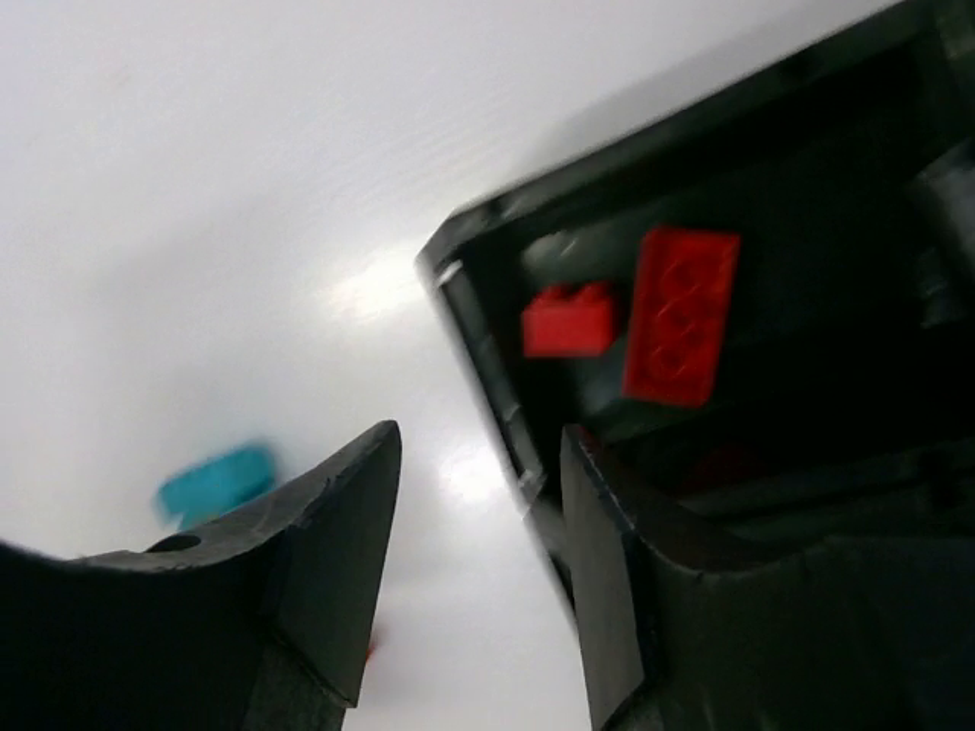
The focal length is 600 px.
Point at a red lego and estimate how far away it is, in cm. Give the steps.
Location: (686, 277)
Endpoints: (662, 403), (693, 232)
Span in the image = sqrt((693 - 662)^2 + (403 - 232)^2) = 174 px
Actual span: about 6.6 cm
Distance = focal length * actual span / span in the image = 600 * 6.6 / 174 = 22.8 cm
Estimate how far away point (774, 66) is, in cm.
15.2
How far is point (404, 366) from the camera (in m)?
0.30
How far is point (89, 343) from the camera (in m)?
0.38
